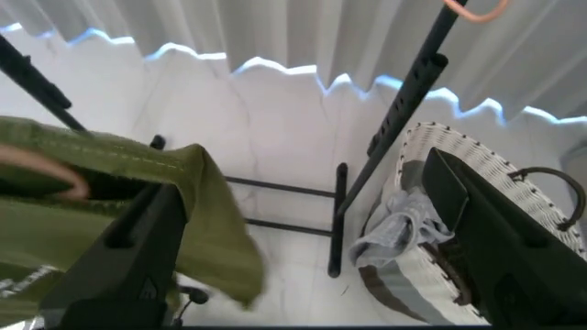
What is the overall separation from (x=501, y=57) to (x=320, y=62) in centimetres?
64.5

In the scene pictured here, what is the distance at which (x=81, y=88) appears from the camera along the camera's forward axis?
4.081 feet

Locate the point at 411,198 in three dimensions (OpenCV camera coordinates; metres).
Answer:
(0.231, 0.065, 0.572)

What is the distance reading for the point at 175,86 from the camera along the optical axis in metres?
1.265

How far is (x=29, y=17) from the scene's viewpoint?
1.284 metres

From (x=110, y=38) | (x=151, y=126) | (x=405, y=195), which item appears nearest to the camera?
(x=405, y=195)

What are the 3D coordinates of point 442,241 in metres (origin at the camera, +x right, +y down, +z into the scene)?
(0.280, 0.143, 0.548)

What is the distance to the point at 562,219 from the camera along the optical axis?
0.608m

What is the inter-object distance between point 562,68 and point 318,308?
114.9cm

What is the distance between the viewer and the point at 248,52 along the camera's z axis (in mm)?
1271

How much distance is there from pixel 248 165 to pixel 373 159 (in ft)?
1.930

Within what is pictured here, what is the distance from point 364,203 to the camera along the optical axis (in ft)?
3.478

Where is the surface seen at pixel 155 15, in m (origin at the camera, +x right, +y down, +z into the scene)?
(-0.560, -0.615, 1.207)

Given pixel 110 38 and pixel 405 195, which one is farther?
pixel 110 38

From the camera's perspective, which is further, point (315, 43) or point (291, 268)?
point (315, 43)

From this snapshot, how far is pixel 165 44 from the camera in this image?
133.1 cm

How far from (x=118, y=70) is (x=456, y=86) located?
144.6 cm

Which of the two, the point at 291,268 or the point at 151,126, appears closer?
the point at 291,268

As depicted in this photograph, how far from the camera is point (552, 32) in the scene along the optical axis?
903 millimetres

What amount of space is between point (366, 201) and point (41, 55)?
5.063 feet

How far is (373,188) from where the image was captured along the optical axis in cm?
108.7

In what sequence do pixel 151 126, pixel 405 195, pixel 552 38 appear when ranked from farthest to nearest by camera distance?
pixel 151 126 > pixel 552 38 > pixel 405 195

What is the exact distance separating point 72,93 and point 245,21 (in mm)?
786
